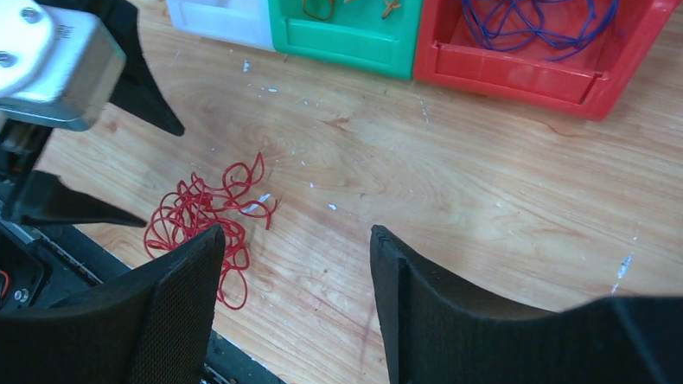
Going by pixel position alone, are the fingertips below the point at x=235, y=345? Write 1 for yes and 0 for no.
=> 0
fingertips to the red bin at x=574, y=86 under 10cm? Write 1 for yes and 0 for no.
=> 0
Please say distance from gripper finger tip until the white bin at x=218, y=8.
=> 26.2cm
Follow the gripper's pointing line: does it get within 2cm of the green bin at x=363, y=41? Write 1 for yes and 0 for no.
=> 0
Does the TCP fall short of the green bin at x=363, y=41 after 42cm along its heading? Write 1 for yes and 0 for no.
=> 0
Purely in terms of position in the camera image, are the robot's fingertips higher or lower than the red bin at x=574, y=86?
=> lower
